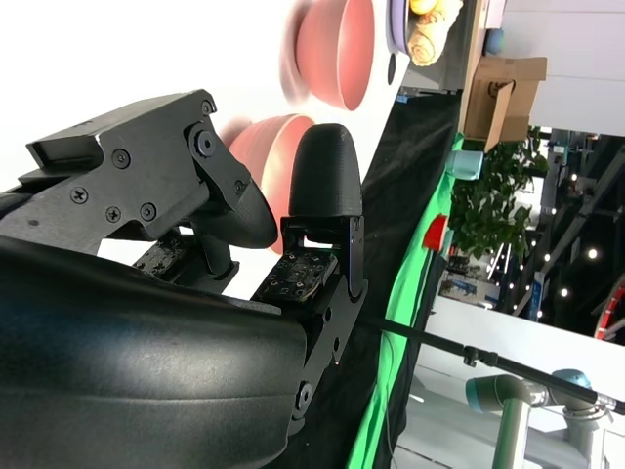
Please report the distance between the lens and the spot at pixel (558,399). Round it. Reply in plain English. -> I'd say 1.4 metres.
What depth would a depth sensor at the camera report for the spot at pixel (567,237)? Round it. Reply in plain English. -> That's 4.1 metres.
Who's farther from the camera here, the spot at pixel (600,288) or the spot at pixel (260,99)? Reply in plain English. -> The spot at pixel (600,288) is further.
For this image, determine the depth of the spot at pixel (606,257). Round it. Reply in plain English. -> Around 4.0 metres.
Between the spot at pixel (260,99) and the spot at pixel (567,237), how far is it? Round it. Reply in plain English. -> About 4.6 metres, straight-line.
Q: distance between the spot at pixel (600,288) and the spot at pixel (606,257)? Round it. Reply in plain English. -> It comes to 0.3 metres.
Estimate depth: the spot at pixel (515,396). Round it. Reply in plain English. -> Maybe 1.4 metres.
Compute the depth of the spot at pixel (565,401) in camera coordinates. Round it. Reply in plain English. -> 1.4 metres, roughly.
